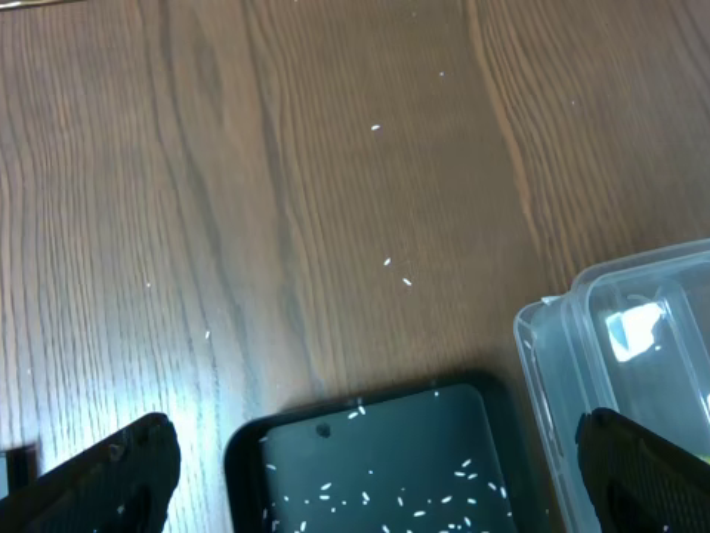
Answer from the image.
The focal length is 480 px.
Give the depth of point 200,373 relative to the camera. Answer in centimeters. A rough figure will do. 34 cm
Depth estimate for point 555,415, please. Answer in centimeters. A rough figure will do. 34 cm
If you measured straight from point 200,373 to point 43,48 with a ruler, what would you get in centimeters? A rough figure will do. 30 cm
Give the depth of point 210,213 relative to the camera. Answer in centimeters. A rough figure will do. 37 cm
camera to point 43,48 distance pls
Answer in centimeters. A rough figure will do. 40 cm
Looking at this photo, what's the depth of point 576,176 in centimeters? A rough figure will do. 39 cm
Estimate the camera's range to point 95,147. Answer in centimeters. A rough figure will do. 38 cm
